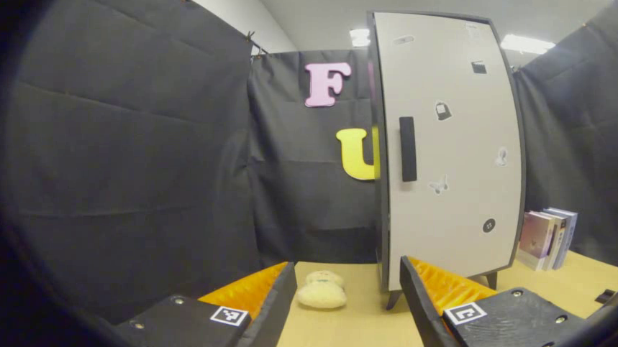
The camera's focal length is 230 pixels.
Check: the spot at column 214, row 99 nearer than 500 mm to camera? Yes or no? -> No.
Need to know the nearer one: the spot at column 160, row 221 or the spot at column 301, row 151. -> The spot at column 160, row 221.
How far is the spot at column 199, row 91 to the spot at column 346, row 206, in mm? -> 937 mm.
